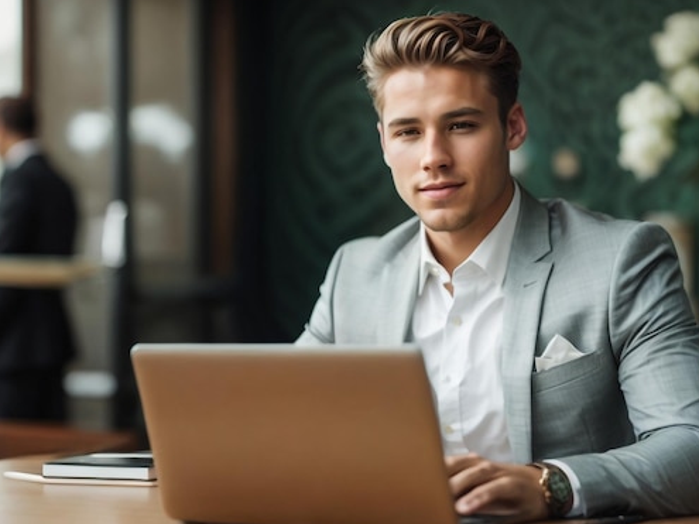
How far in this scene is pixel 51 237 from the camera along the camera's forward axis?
5.06 meters

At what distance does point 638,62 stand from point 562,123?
45 cm

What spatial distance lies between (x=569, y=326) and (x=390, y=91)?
49 centimetres

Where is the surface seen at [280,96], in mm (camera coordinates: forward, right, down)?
(7049, -368, -878)

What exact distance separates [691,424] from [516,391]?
301 mm

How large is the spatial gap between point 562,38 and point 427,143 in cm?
423

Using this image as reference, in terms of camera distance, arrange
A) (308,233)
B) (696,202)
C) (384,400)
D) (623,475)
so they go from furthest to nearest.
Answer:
(308,233), (696,202), (623,475), (384,400)

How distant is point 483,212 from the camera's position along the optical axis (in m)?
2.27

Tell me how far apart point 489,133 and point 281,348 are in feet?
2.61

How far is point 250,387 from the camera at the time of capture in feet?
5.05

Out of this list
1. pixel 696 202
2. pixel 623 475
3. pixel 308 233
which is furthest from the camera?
pixel 308 233

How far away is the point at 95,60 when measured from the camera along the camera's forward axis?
603cm

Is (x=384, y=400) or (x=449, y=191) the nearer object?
(x=384, y=400)

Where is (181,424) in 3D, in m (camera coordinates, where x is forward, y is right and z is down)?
(1.61, -0.20, 0.20)

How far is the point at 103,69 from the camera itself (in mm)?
6036

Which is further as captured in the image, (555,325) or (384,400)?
(555,325)

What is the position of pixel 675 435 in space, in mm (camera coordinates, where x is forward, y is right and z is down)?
(1833, 454, 242)

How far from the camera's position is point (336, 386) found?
4.89ft

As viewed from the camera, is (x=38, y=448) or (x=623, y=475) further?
(x=38, y=448)

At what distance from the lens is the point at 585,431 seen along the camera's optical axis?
6.80 feet

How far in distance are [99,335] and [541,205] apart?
413 centimetres

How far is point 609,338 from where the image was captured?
81.7 inches

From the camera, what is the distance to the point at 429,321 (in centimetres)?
232
